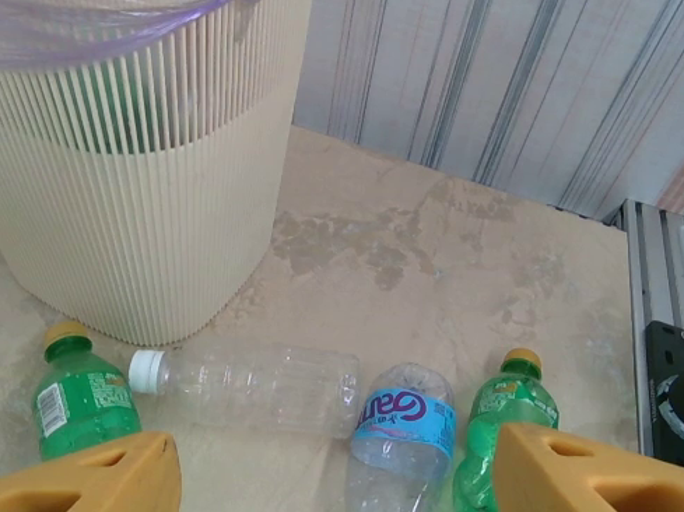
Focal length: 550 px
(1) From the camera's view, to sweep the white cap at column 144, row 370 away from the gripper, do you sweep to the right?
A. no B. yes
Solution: A.
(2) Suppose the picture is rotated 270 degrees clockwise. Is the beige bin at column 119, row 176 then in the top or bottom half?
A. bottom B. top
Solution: A.
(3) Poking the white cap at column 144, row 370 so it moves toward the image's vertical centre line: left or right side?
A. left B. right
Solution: A.
